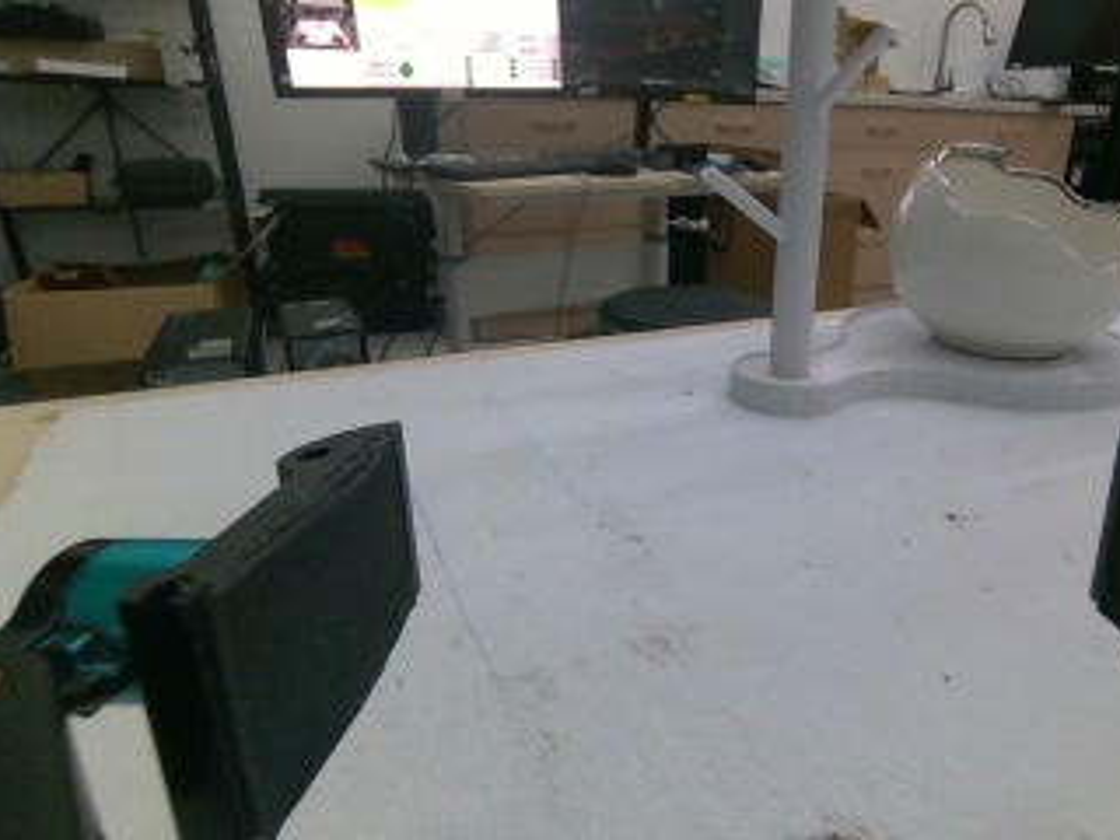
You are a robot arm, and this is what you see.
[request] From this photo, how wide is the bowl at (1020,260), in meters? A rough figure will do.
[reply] 0.12 m
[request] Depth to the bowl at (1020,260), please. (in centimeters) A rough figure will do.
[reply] 36 cm
